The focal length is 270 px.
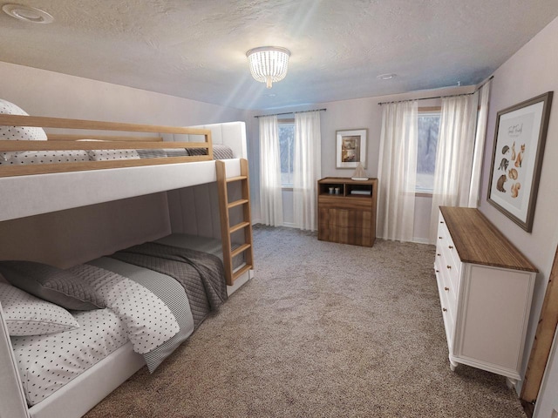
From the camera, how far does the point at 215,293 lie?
247 cm

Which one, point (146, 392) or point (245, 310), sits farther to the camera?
point (245, 310)

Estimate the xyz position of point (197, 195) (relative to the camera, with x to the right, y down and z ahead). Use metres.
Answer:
(-0.99, -0.16, 3.25)

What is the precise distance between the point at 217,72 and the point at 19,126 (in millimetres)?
1667

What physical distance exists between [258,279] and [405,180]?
2.61 meters

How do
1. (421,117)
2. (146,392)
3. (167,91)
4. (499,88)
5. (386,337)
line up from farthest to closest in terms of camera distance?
(421,117) > (167,91) > (499,88) > (386,337) > (146,392)

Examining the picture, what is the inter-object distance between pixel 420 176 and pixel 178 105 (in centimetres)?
363

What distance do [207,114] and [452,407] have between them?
4219 mm

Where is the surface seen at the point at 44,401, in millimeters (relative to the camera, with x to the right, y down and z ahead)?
(-1210, 994, 1383)

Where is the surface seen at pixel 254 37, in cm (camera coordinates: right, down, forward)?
(-17, -114, 178)

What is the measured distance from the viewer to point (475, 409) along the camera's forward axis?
1.52 m

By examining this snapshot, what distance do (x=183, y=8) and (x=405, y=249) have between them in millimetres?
3763

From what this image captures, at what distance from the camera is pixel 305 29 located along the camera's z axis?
1.67 meters

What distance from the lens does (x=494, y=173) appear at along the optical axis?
2348 millimetres

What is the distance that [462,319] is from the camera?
1.70 m

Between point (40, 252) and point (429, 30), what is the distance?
3522 millimetres

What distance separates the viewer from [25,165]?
4.33 ft

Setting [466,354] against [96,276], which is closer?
[466,354]

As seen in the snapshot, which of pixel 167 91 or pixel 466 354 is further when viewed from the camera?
pixel 167 91

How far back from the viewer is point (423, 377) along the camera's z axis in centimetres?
175

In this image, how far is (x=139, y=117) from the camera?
312cm

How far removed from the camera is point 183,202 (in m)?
3.40

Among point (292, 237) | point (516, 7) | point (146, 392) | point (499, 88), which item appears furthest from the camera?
point (292, 237)
